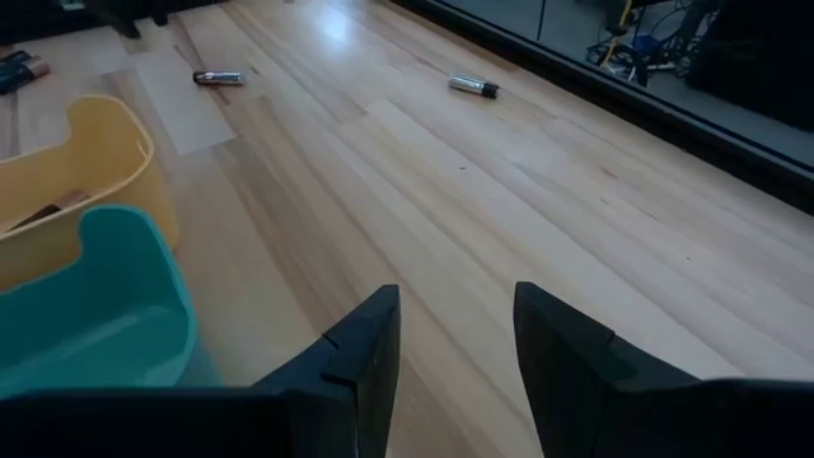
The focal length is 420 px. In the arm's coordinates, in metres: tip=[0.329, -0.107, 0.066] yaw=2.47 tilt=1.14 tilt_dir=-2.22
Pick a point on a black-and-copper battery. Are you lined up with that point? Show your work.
Black-and-copper battery: at (207, 78)
Where the gripper would land if lowered vertically: (443, 419)
Gap right in the picture: about -0.190 m
Gap up in the picture: about 0.283 m
Picture right, in the arm's axes = (cos(yaw), sin(yaw)) = (cos(2.47), sin(2.47)) = (-0.783, 0.622)
Picture up, in the arm's axes = (-sin(yaw), cos(yaw)) = (-0.622, -0.783)
Move = gap right * picture right + gap up * picture up = -0.190 * (-0.783, 0.622) + 0.283 * (-0.622, -0.783) = (-0.027, -0.340) m
New position = tip + move = (0.329, -0.107) + (-0.027, -0.340) = (0.302, -0.447) m
Length of the move = sqrt((-0.027)^2 + (-0.340)^2) = 0.341 m
Lined up (within 0.02 m)? 0.341 >= 0.02, so no
